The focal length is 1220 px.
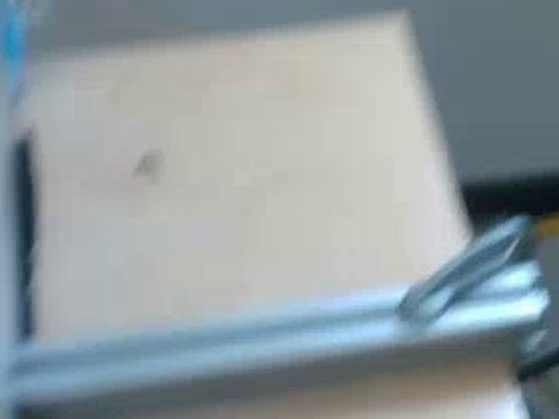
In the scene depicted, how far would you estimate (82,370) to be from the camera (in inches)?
21.16

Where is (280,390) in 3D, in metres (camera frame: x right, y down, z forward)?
(0.000, 0.083, 0.557)

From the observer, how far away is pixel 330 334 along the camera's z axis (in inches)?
21.58

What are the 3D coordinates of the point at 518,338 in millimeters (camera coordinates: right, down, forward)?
(112, 60, 564)

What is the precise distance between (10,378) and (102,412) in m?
0.043

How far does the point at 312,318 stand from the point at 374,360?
3.5cm

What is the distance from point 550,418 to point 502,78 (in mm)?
413

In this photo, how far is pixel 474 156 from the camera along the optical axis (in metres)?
1.509

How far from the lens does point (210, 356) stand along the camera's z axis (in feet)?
1.772

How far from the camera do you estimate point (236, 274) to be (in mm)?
616

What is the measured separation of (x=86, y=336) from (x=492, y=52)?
904mm

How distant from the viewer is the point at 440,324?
0.552 meters

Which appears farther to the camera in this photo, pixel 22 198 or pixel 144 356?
pixel 22 198

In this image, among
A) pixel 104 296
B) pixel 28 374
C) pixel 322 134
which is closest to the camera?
pixel 28 374

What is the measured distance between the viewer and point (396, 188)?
0.656 m

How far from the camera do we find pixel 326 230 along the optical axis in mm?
636

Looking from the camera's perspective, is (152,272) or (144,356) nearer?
(144,356)
